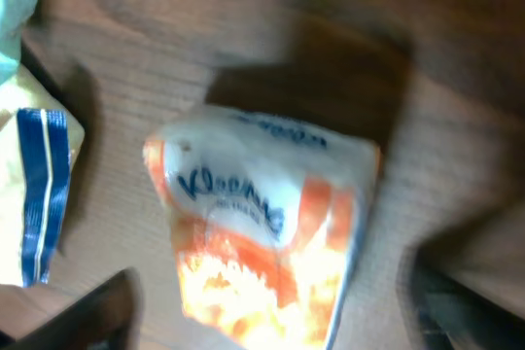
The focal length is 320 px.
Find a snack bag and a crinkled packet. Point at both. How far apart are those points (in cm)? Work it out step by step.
Snack bag: at (262, 179), depth ≈ 7.0 cm
Crinkled packet: at (17, 144), depth ≈ 9.9 cm
Difference across the image ≈ 7.9 cm
Depth difference = 9.9 - 7.0 = 2.9 cm
Total distance = √(difference across the image² + depth difference²) = √(7.9² + 2.9²) = 8.4 cm
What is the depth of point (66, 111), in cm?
11.4
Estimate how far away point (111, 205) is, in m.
0.140
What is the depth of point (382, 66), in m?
0.071
